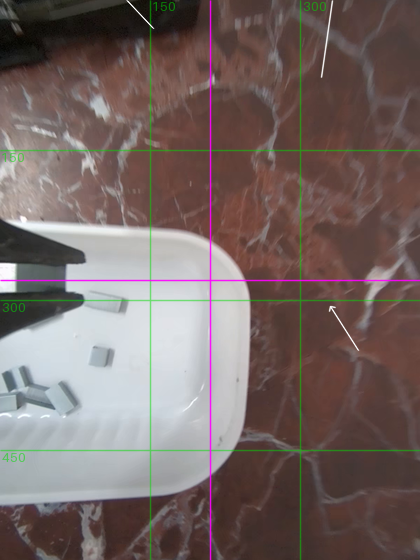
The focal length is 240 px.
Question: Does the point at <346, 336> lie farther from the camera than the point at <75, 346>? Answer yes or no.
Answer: yes

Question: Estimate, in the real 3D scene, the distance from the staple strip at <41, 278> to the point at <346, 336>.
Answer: 242 mm

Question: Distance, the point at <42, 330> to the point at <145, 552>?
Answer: 211 mm

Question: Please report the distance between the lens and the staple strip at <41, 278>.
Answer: 82 mm

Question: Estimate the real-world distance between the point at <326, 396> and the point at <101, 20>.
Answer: 386 mm

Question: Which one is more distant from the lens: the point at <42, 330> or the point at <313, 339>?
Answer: the point at <313, 339>

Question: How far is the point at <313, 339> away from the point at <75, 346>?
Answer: 202 mm

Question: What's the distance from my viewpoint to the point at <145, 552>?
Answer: 211 mm

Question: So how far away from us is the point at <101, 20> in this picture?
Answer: 196 mm

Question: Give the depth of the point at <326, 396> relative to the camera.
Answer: 231 mm

